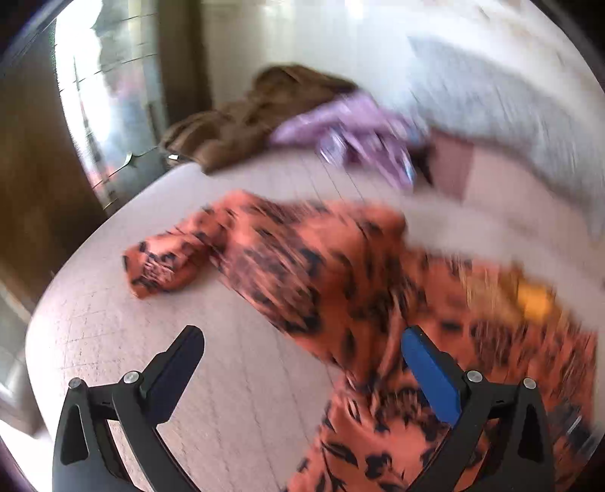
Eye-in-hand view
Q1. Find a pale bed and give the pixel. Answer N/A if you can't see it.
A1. (233, 391)

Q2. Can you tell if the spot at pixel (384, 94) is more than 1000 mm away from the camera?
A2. nope

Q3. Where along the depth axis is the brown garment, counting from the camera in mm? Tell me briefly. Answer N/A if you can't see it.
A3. Estimated at 439 mm.

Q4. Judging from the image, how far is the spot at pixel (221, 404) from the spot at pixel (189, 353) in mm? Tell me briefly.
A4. Estimated: 107 mm.

